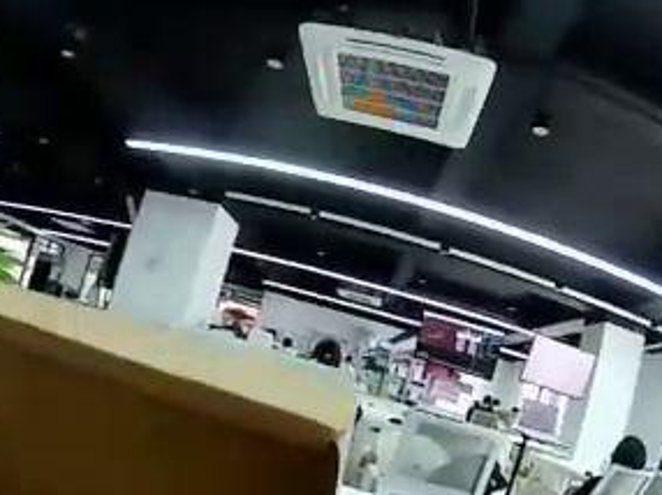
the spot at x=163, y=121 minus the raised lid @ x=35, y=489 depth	3.78 metres
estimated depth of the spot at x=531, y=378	3.22 metres
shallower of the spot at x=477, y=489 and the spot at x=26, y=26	the spot at x=477, y=489
